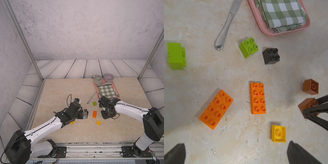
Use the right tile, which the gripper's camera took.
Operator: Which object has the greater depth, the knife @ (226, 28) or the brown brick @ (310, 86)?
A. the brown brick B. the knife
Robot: A.
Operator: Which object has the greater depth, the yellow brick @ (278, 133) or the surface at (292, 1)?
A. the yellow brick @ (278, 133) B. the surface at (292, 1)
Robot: B.
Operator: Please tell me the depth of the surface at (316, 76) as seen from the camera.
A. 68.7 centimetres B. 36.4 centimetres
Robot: B.
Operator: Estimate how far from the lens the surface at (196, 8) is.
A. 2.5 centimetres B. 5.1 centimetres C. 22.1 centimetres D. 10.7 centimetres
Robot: C.
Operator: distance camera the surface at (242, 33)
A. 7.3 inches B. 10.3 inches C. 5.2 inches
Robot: B.
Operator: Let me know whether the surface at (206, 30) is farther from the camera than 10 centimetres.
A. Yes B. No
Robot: A.
